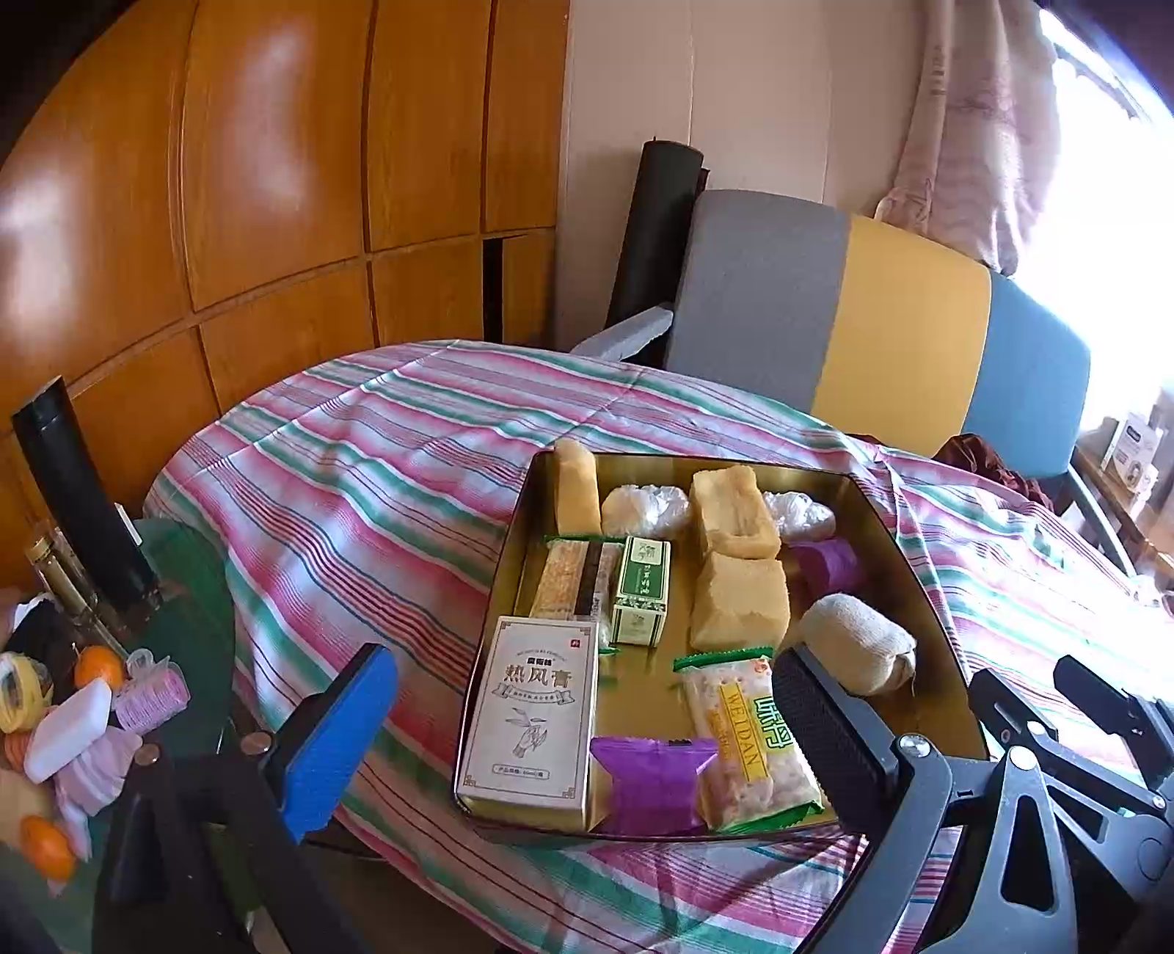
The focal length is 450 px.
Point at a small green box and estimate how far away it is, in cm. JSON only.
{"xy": [640, 591], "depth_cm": 26.5}
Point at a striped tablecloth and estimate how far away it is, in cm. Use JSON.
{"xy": [352, 470], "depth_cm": 39.3}
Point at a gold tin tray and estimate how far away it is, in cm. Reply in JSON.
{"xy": [891, 543], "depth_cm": 27.8}
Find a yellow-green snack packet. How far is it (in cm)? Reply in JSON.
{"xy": [748, 742], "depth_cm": 19.1}
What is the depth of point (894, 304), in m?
0.74
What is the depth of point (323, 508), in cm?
34.8
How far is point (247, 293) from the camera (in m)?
0.53
